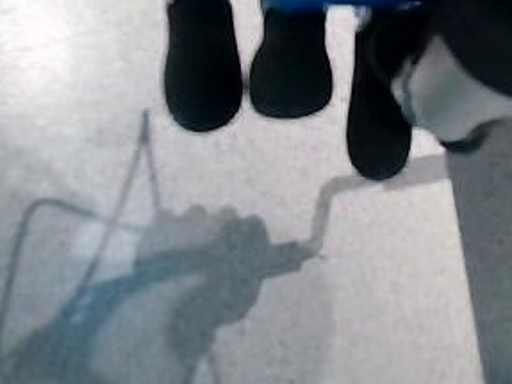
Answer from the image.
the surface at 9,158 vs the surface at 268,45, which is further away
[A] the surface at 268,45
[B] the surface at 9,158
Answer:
B
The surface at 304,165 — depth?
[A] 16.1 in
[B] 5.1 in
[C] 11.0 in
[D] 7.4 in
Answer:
A
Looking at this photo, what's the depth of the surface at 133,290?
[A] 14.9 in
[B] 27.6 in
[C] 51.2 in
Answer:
A
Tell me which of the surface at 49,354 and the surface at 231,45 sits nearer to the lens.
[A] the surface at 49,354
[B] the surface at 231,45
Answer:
B
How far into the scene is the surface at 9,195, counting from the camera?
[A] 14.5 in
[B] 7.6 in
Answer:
A
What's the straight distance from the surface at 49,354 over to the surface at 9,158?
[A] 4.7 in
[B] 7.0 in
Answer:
A
